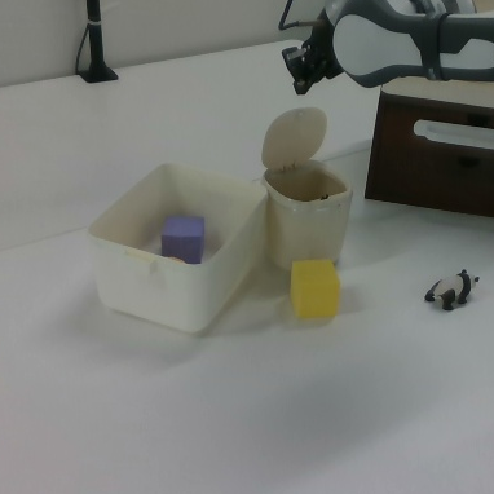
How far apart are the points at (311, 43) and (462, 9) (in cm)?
23.9
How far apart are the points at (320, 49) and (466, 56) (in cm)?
32.3
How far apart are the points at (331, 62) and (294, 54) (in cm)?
6.0
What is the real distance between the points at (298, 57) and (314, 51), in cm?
2.8
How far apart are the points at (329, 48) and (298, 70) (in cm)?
7.2
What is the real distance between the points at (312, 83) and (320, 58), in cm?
7.5
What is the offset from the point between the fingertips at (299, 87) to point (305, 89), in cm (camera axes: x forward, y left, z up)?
-1.1, -1.0, -0.6
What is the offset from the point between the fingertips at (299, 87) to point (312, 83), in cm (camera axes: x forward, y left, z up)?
-2.5, -1.9, 0.1
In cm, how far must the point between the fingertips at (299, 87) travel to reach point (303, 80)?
3.4
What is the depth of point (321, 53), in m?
1.07
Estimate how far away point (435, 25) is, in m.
0.78
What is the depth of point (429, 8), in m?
0.87
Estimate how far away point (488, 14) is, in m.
0.76
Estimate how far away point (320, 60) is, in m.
1.08
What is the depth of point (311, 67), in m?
1.11
